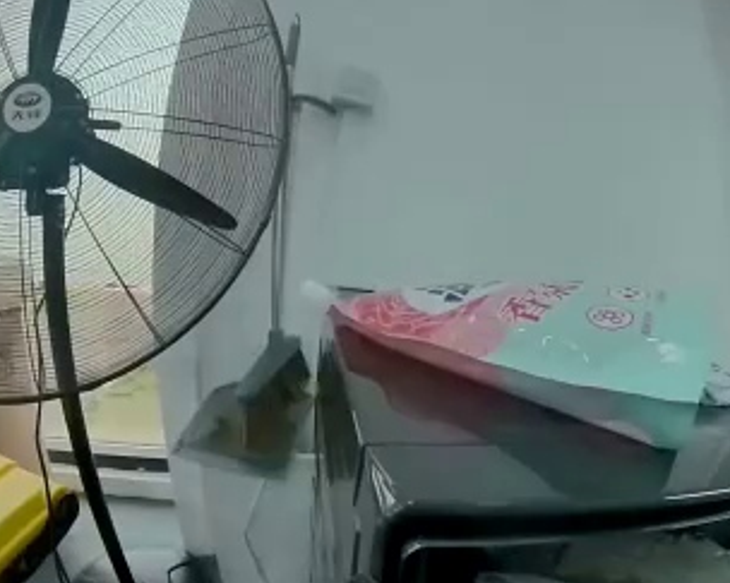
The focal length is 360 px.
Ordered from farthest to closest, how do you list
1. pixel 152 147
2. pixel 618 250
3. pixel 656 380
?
pixel 618 250 > pixel 152 147 > pixel 656 380

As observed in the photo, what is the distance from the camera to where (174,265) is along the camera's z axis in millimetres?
590

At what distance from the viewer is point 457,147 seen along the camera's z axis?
2.607ft

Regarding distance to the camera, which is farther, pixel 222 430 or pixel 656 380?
pixel 222 430

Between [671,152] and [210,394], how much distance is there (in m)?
1.381

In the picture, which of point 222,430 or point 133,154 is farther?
point 222,430

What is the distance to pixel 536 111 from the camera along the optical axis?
80.4cm

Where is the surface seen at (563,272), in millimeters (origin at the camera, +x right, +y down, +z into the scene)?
(502, -71, 875)

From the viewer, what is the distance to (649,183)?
34.53 inches

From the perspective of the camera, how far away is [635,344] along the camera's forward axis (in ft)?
0.453

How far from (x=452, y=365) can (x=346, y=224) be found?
0.623 meters

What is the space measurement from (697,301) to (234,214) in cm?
61.4

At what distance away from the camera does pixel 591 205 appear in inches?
33.80

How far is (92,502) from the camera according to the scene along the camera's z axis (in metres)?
0.562

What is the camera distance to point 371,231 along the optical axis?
31.28 inches

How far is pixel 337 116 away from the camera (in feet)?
2.466

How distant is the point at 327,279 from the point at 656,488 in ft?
2.380

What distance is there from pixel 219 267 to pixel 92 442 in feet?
3.552

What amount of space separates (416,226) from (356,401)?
2.254ft

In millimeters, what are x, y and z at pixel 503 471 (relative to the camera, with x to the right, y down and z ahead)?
(50, 64, 114)

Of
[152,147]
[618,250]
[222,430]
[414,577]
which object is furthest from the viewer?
[618,250]

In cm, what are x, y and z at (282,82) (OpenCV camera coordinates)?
(-13.9, -35.2, 60.7)

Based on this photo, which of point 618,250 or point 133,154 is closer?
point 133,154
